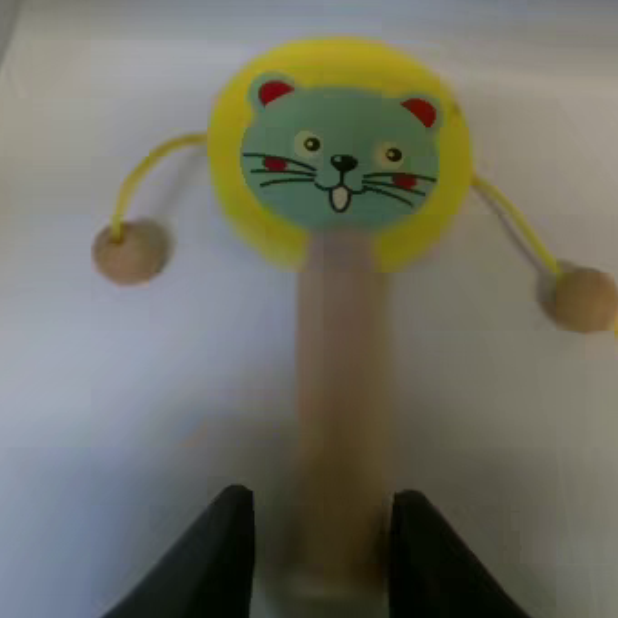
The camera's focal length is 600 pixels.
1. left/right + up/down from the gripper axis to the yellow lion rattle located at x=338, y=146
right 0.1 in, up 2.1 in
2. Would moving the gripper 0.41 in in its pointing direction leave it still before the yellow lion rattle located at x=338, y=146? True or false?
true
